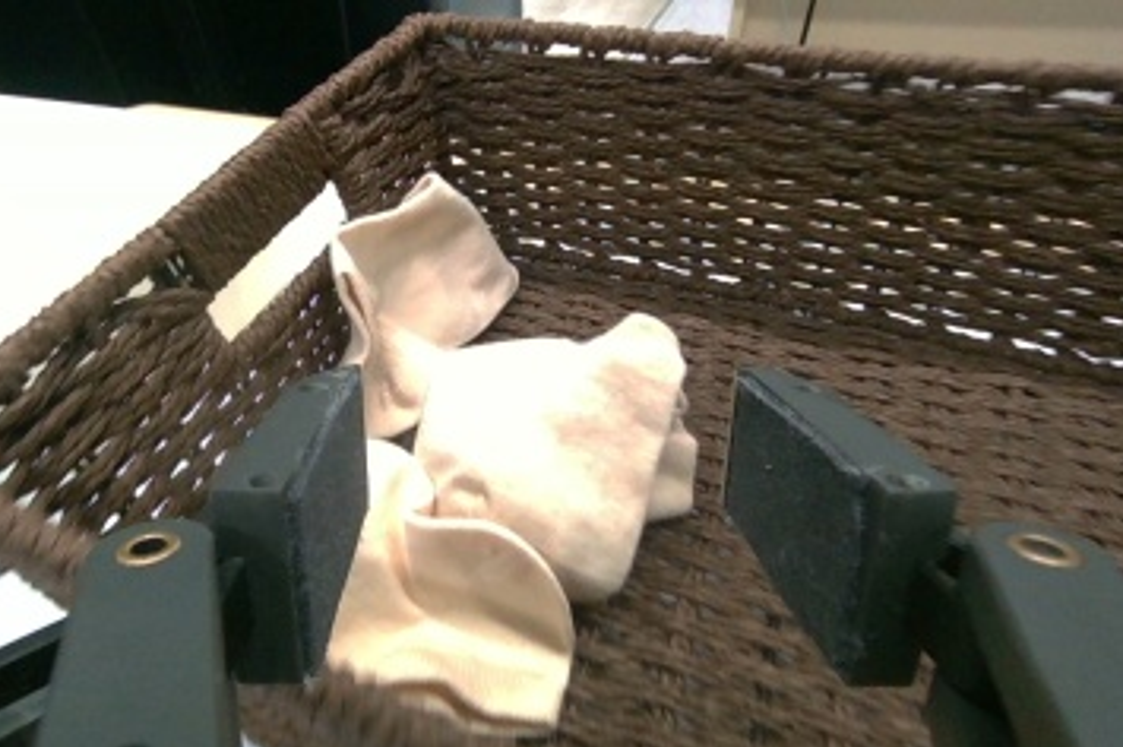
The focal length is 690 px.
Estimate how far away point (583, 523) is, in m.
0.21
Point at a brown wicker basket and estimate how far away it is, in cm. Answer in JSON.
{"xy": [877, 216], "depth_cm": 27.5}
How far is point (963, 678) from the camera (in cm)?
6.6
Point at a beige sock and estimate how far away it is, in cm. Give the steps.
Location: (555, 451)
Endpoints: (536, 340), (586, 598)
Span in the image = sqrt((586 - 536)**2 + (598 - 340)**2) = 263 px
True span ~ 8.6 cm
Distance = focal length * true span / span in the image = 690 * 8.6 / 263 = 22.6 cm
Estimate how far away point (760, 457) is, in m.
0.10
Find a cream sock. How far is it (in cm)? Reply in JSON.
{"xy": [453, 618], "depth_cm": 20.9}
